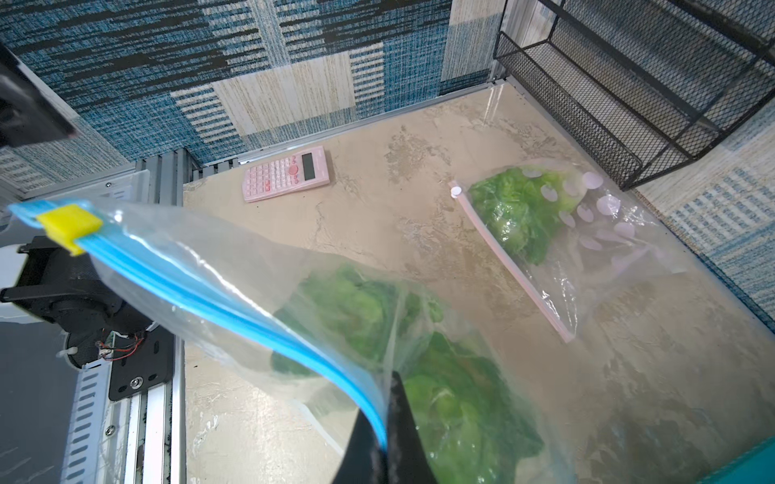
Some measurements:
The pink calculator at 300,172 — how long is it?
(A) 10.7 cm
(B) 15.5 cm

B

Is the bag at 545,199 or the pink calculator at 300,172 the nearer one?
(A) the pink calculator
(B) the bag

B

